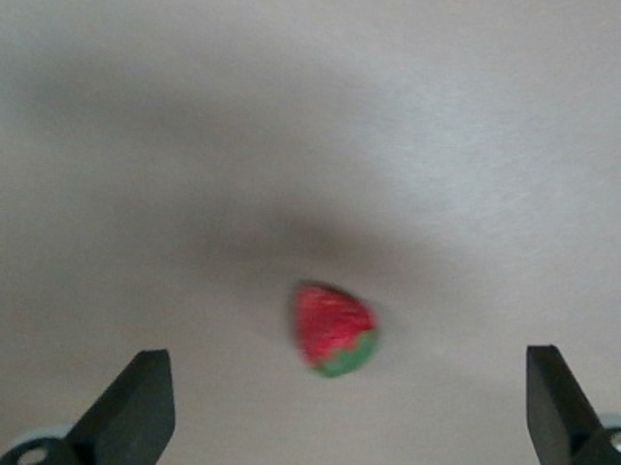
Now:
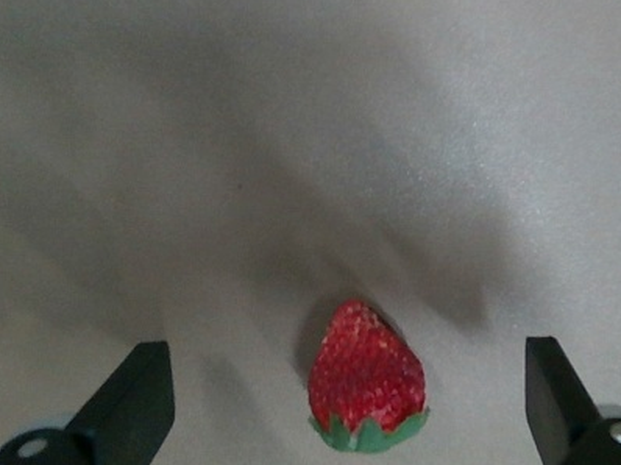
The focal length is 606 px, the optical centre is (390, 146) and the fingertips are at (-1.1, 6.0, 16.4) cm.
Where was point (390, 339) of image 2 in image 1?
[349, 305]
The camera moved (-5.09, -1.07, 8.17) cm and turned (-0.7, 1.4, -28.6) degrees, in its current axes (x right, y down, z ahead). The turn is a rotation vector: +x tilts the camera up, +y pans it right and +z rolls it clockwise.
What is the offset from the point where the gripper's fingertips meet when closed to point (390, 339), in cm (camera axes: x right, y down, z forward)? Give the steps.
Match in image 1: (349, 305)
Lens distortion: small
With the camera's turn undone = (349, 305) rotated by (0.7, -1.4, 28.6) degrees = (265, 255)
Parallax in x = 265 − 390 = -125 px
Pixels from centre = 265 − 390 = -125 px
Depth = (focal length × move right − pixels from centre × move ahead) / parallax = (606 × (-5.09) − (-125) × 8.17) / (-125) = (-3084.54 − (-1021.25)) / (-125) = -2063.29 / (-125) = 16.5 cm
Right of the camera = (x − centre x) × depth / focal length = (390 − 390) × 16.5 / 606 = 0.0 cm
Down from the camera = (y − centre y) × depth / focal length = (339 − 146) × 16.5 / 606 = 5.3 cm
From the fingertips = (right, down, depth) − fingertips = (0.0, 5.3, 16.5) − (-1.1, 6.0, 16.4) = (1.1, -0.7, 0.1) cm
Between the fingers? yes
